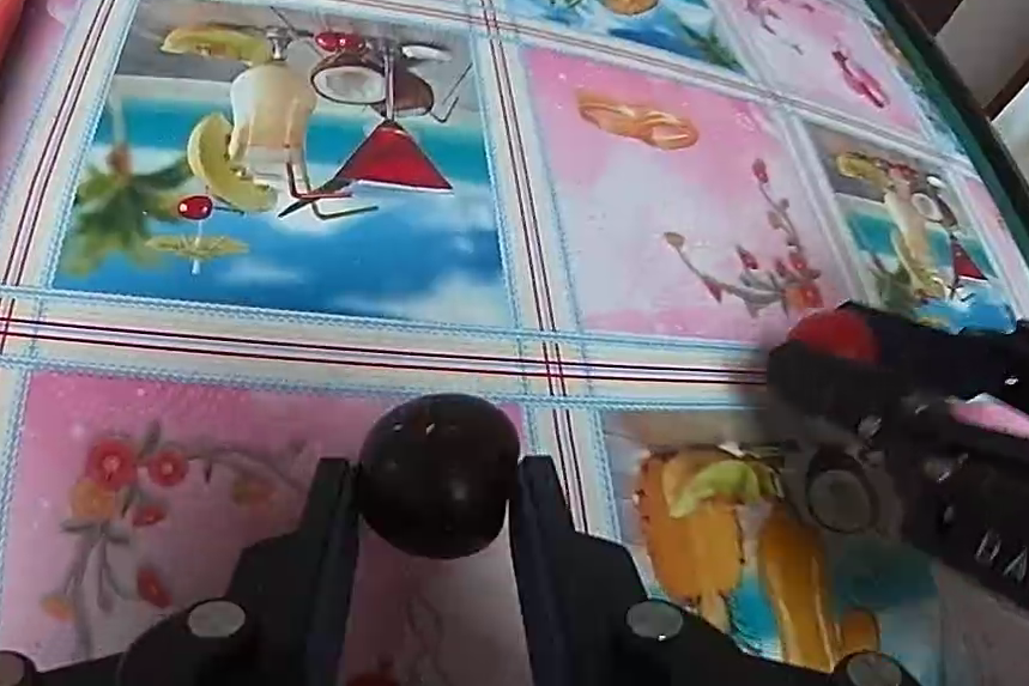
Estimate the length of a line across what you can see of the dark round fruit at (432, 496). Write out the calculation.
True size ≈ 2.7 cm
Opposite edges: (424, 557), (448, 393)
Size in the image = √((448 - 424)² + (557 - 393)²) = 166 px
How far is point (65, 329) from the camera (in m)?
0.163
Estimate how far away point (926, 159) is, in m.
0.340
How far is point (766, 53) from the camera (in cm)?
34.1
